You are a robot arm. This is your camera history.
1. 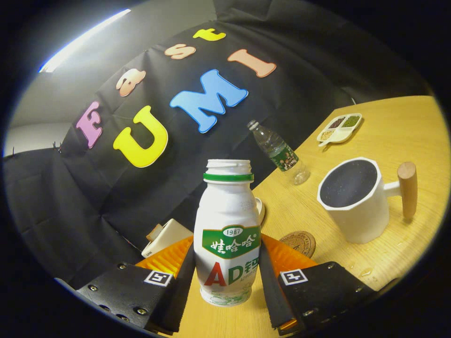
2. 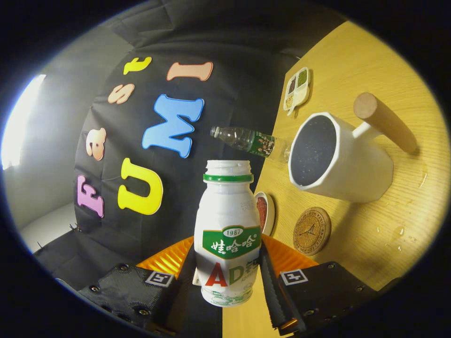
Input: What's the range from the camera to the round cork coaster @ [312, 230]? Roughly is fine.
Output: about 19 cm
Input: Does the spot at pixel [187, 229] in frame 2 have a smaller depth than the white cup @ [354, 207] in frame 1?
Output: no
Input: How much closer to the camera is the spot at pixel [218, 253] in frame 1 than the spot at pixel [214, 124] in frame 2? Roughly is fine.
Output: 61 cm
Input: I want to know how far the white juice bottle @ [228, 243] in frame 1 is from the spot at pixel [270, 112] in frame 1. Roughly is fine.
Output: about 72 cm
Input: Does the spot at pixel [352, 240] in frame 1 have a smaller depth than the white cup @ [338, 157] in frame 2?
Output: no
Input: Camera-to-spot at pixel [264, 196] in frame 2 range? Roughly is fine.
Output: about 38 cm
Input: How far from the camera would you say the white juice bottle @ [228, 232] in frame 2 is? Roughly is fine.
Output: about 9 cm
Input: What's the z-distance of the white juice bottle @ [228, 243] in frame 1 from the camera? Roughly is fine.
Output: about 9 cm
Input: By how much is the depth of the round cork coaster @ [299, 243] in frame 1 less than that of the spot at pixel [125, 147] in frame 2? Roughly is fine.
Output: 51 cm
